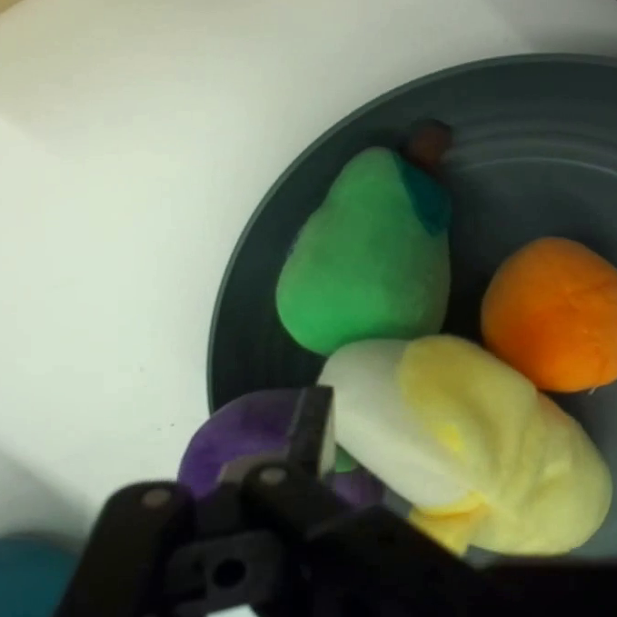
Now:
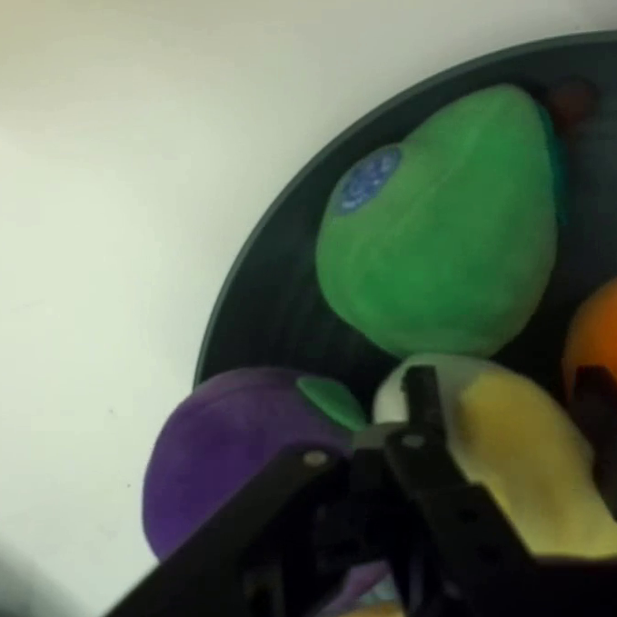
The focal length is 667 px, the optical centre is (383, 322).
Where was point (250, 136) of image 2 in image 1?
[243, 139]
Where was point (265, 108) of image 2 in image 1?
[255, 115]
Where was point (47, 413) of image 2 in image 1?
[88, 373]
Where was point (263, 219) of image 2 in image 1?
[257, 212]
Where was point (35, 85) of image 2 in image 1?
[61, 101]
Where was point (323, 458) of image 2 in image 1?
on the gripper
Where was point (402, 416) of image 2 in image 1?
on the gripper
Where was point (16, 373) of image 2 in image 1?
[61, 340]
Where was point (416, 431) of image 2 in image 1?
on the gripper
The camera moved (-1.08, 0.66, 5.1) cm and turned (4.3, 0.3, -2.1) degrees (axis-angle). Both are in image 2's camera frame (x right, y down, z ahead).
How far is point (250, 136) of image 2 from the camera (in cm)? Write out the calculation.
In image 1: (243, 139)
Lens distortion: small
Without the rotation = (243, 139) rotated by (-4.3, -0.3, 2.1) degrees = (248, 187)
Disparity in y = 187 − 136 = 51 px
Pixels from centre = 187 − 322 = -135 px
Depth = (focal length × move down − pixels from centre × move ahead) / disparity = (667 × 0.66 − (-135) × 5.1) / 51 = (440.22 − (-688.5)) / 51 = 1128.72 / 51 = 22.1 cm
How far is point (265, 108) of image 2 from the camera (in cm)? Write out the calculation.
In image 1: (255, 115)
Lens distortion: small
Without the rotation = (255, 115) rotated by (-4.3, -0.3, 2.1) degrees = (261, 164)
Disparity in y = 164 − 108 = 56 px
Pixels from centre = 164 − 322 = -158 px
Depth = (focal length × move down − pixels from centre × move ahead) / disparity = (667 × 0.66 − (-158) × 5.1) / 56 = (440.22 − (-805.8)) / 56 = 1246.02 / 56 = 22.3 cm
